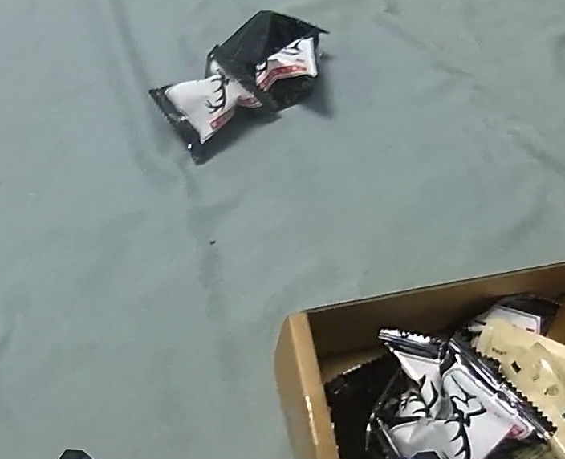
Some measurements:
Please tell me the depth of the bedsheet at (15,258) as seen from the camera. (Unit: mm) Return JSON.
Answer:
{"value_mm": 269}
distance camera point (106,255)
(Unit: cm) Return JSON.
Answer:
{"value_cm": 27.0}
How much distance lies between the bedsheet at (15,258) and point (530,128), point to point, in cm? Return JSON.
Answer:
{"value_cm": 35.6}
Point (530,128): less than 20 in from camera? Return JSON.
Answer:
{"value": true}
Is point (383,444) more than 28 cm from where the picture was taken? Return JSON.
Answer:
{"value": false}
